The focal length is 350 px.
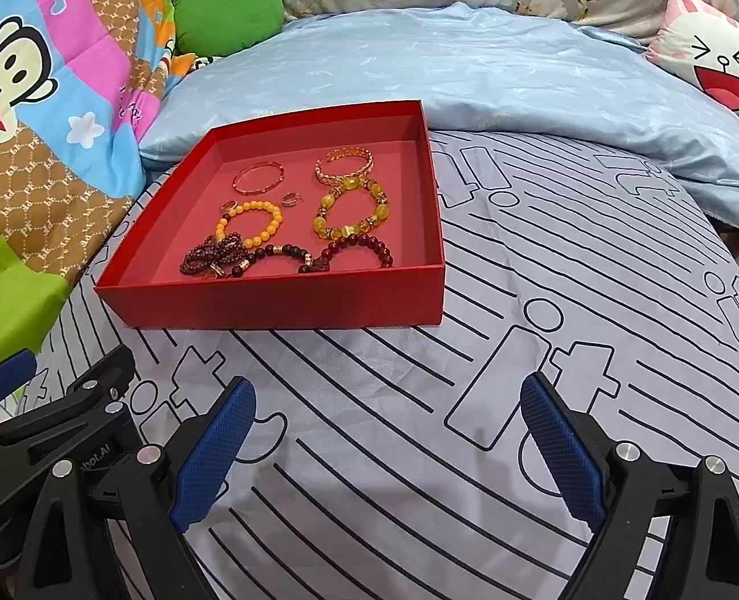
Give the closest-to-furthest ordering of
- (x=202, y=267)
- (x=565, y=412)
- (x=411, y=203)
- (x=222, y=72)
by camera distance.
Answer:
1. (x=565, y=412)
2. (x=202, y=267)
3. (x=411, y=203)
4. (x=222, y=72)

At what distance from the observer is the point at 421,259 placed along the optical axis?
0.239 meters

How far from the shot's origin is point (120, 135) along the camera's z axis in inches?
15.21

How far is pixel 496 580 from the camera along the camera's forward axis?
11.6 cm

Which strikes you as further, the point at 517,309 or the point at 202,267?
the point at 202,267

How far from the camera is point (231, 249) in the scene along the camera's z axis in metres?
0.259

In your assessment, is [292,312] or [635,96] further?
[635,96]

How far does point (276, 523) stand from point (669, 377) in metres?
0.239

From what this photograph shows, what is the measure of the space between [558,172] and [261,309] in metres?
0.293

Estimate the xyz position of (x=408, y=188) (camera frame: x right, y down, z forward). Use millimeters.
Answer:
(33, -96, 294)

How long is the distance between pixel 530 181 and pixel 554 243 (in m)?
0.084

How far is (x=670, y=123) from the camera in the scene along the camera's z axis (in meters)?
0.307

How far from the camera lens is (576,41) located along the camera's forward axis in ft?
1.934

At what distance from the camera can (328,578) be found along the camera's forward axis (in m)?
0.128

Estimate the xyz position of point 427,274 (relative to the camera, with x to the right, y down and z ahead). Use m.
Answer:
(0.028, -0.012, 0.169)

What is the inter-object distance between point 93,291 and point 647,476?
0.401 meters

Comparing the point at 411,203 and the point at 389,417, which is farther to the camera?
the point at 411,203

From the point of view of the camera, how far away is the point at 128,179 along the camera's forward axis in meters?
0.371

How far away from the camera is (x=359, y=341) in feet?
0.678

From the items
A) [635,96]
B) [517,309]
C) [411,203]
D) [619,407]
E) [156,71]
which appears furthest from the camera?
[156,71]

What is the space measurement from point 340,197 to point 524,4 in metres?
1.042

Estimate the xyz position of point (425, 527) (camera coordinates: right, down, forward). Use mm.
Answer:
(25, 107, 139)

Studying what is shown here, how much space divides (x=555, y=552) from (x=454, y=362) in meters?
0.119
